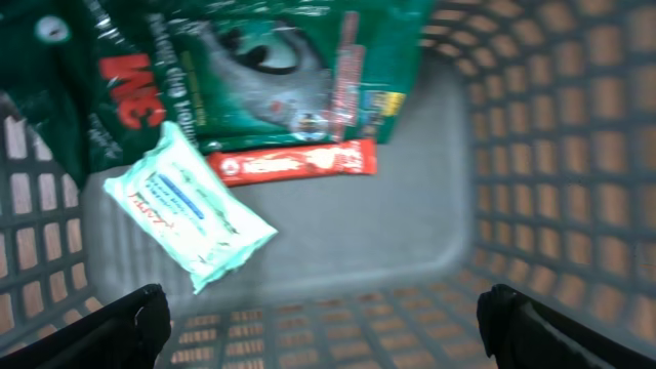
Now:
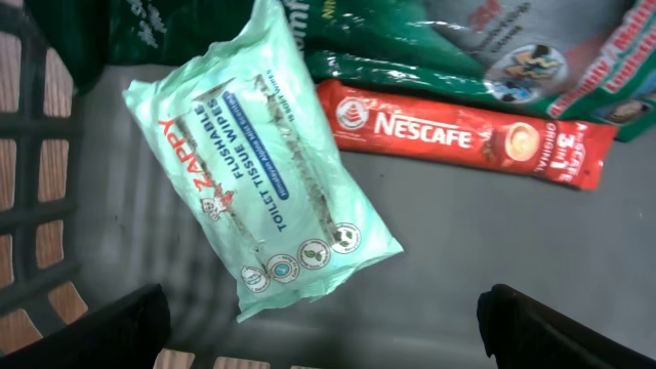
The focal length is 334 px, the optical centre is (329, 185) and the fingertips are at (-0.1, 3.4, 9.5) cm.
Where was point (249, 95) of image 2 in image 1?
[171, 172]
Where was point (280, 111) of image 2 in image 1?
[188, 176]
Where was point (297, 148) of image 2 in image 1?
[202, 192]
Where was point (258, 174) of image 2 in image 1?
[186, 210]
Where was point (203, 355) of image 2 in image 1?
[180, 321]
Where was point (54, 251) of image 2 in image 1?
[82, 280]
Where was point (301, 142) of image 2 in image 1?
[203, 189]
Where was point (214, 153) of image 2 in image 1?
[160, 204]
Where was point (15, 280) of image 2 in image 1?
[67, 295]
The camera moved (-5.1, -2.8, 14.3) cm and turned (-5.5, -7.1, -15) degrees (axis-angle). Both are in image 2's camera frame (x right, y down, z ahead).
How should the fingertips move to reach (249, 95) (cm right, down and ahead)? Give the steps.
Match in image 1: (171, 172)
Lens distortion: small
Corrected for the turn = (171, 172) rotated by (5.5, 7.1, 15) degrees = (229, 107)
Parallax in x = 229 − 249 = -20 px
Pixels from centre = 229 − 329 = -100 px
Depth = (focal length × move right − pixels from centre × move ahead) ÷ parallax = (334 × (-5.1) − (-100) × 14.3) ÷ (-20) = (-1703.4 − (-1430)) ÷ (-20) = -273.4 ÷ (-20) = 13.7 cm
Right of the camera = (x − centre x) × depth ÷ focal length = (249 − 329) × 13.7 ÷ 334 = -3.3 cm
Down from the camera = (y − centre y) × depth ÷ focal length = (95 − 185) × 13.7 ÷ 334 = -3.7 cm
From the fingertips = (right, down, depth) − fingertips = (-3.3, -3.7, 13.7) − (-0.1, 3.4, 9.5) = (-3.2, -7.1, 4.2) cm
Would the fingertips close on that exact spot? no
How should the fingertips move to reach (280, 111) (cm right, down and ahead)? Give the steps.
Match in image 1: (188, 176)
Lens distortion: small
Corrected for the turn = (188, 176) rotated by (5.5, 7.1, 15) degrees = (244, 115)
Parallax in x = 244 − 280 = -36 px
Pixels from centre = 244 − 329 = -85 px
Depth = (focal length × move right − pixels from centre × move ahead) ÷ parallax = (334 × (-5.1) − (-85) × 14.3) ÷ (-36) = (-1703.4 − (-1215.5)) ÷ (-36) = -487.9 ÷ (-36) = 13.6 cm
Right of the camera = (x − centre x) × depth ÷ focal length = (280 − 329) × 13.6 ÷ 334 = -2.0 cm
Down from the camera = (y − centre y) × depth ÷ focal length = (111 − 185) × 13.6 ÷ 334 = -3.0 cm
From the fingertips = (right, down, depth) − fingertips = (-2.0, -3.0, 13.6) − (-0.1, 3.4, 9.5) = (-1.9, -6.4, 4.1) cm
Would the fingertips close on that exact spot? no
